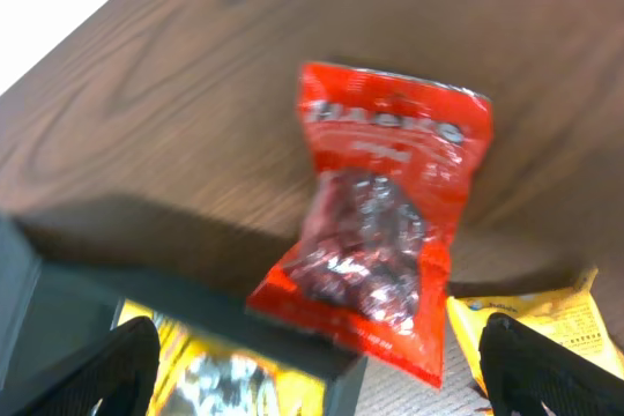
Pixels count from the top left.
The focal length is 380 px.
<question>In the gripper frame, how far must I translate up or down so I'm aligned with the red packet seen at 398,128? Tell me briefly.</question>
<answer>Moving 2.4cm up aligns it.</answer>
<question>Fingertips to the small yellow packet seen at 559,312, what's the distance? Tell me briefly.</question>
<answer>I'd put it at 14.0cm.</answer>
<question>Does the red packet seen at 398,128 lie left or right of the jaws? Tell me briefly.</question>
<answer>right</answer>
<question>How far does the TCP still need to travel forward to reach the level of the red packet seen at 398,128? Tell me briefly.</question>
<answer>The red packet seen at 398,128 is 13.4cm ahead.</answer>
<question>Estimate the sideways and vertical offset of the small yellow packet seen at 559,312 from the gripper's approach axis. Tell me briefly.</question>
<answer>It's 11.4cm right and 4.7cm down.</answer>
